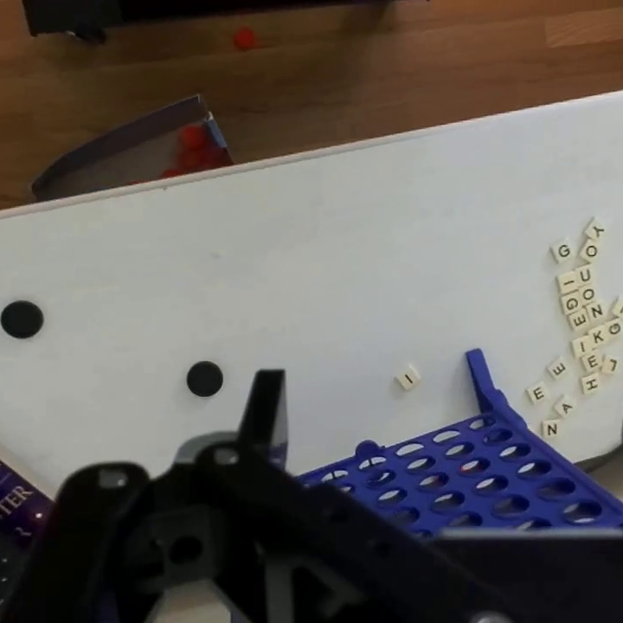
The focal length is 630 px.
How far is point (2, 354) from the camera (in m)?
0.53
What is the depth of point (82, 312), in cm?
54.0
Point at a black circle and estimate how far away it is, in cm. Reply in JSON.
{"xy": [22, 317], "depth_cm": 52.6}
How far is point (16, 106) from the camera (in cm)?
106.7
